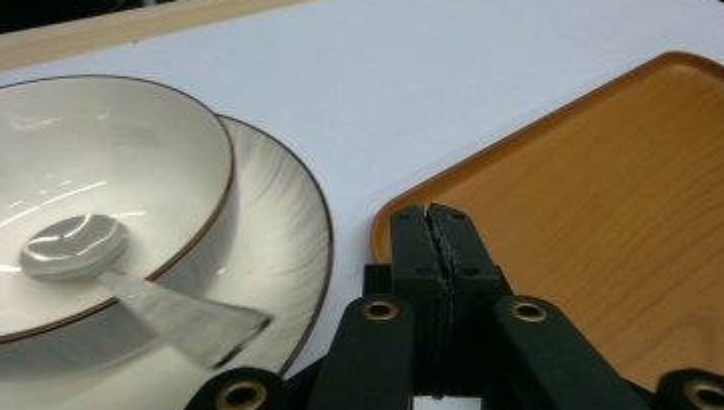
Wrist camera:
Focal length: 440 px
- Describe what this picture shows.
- A black robotic gripper is over a white table, with a brown wooden-looking tray on the right and pale dishes and a spoon on the left.
- Does the camera see the surface at (457, 147) at a greater distance than the surface at (696, 344)? (Y/N)
- Y.
- What's the camera's distance to the surface at (51, 230)? Answer in a sentence.
- The camera is 18.5 centimeters from the surface at (51, 230).
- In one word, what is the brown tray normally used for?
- carrying
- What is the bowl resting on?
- a plate with a dark rim
